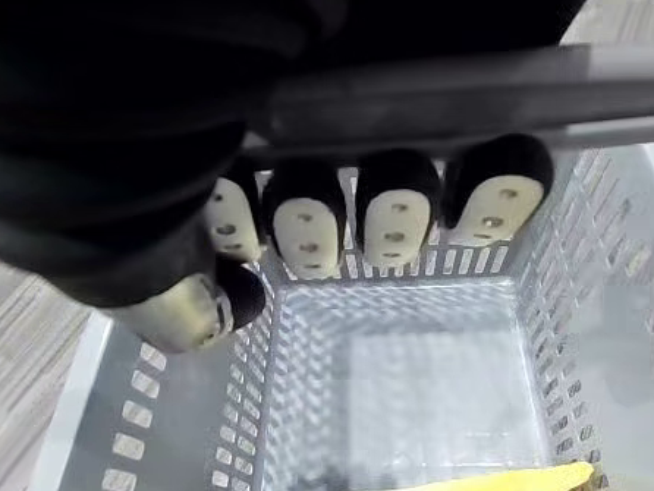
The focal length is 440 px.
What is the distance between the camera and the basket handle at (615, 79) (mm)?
69 millimetres
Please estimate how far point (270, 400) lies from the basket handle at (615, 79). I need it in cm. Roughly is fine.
34 centimetres
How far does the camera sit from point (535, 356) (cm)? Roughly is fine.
34 centimetres
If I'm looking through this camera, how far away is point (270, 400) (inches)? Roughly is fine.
14 inches
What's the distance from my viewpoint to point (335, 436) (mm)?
337 millimetres
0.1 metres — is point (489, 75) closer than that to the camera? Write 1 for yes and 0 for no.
1
